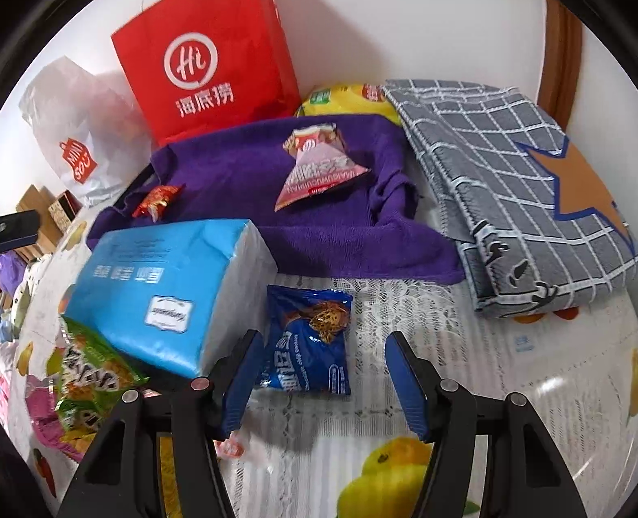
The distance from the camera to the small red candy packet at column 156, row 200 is 23 centimeters.
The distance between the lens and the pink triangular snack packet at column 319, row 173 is 19 centimeters.
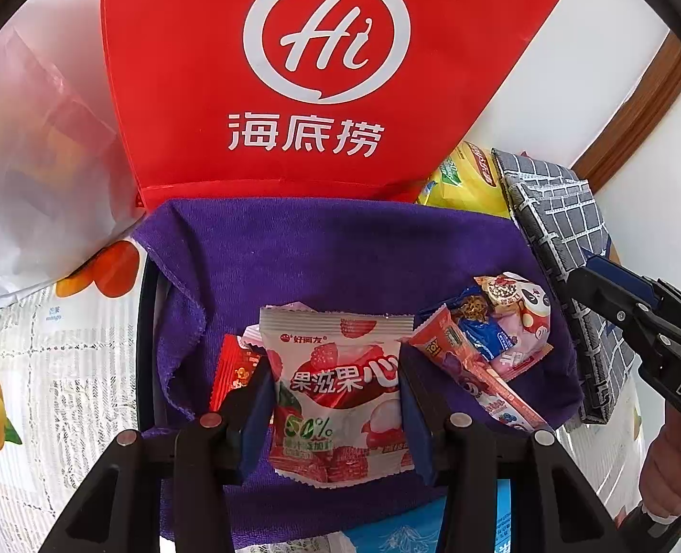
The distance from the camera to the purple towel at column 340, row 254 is 23 centimeters.
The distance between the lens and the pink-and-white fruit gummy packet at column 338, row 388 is 10 centimeters.
